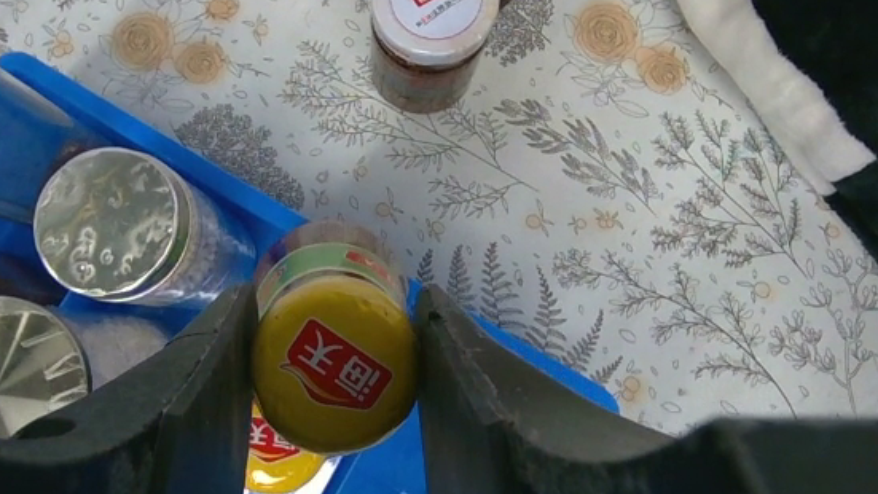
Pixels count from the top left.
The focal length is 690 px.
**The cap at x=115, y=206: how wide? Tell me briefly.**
roughly 2.4 inches

